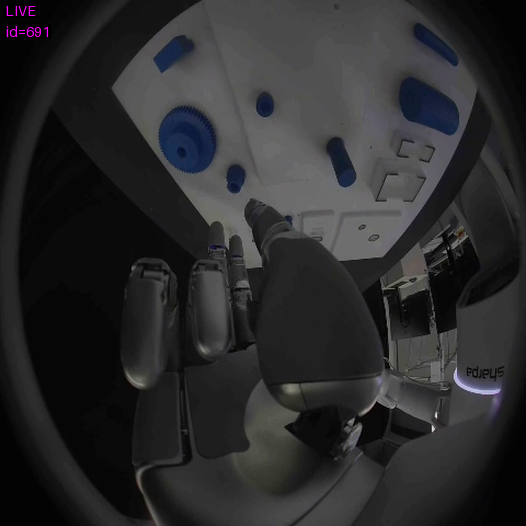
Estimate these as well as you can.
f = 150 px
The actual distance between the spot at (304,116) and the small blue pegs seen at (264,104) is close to 3.9 centimetres.
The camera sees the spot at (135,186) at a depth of 17.1 centimetres.
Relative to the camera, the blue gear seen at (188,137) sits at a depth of 10.7 centimetres.
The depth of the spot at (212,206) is 21.0 centimetres.
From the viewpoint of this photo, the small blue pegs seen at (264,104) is 8.2 centimetres away.
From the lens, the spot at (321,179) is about 16.2 centimetres away.
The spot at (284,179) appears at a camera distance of 15.6 centimetres.
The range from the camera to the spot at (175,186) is 18.1 centimetres.
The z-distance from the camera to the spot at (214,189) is 18.5 centimetres.
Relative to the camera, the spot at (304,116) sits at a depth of 9.7 centimetres.
